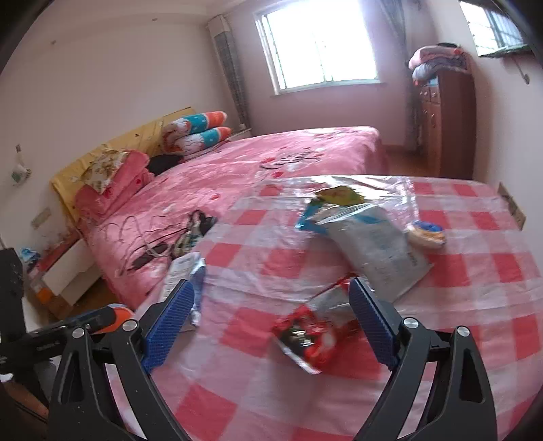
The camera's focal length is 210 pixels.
Which one is more in the foreground, the spot at (189, 189) or the spot at (406, 150)? spot at (189, 189)
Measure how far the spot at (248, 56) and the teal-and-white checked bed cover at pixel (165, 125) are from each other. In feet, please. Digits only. Not visible.
Tell me how far into the scene the red wrapper sits, measured from the camera. In feet, please. Digits only. 0.5
How far away does the spot at (408, 73) sit from the point where this was shot, in feet? Digits only. 4.8
